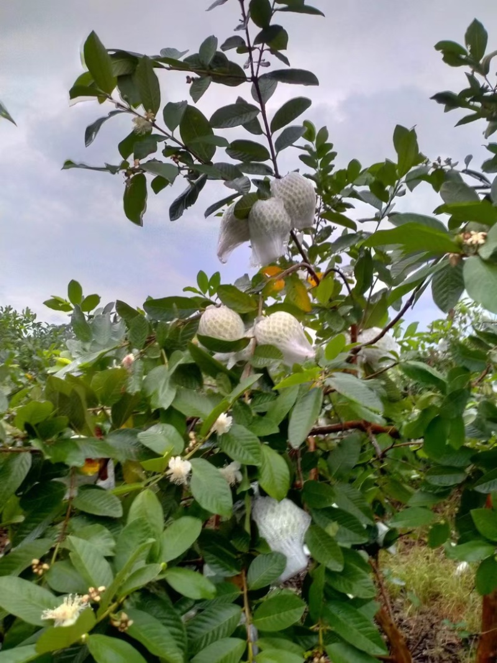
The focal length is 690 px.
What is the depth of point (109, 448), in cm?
101.5
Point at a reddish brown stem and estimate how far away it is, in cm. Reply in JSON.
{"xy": [356, 427], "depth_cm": 134.2}
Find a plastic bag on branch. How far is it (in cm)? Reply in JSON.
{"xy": [283, 531], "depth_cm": 103.4}
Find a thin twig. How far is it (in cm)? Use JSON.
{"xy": [389, 324], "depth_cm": 137.5}
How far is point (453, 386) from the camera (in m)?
1.151
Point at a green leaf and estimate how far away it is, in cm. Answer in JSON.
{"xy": [415, 239], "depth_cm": 92.2}
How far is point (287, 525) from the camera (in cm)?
103.9
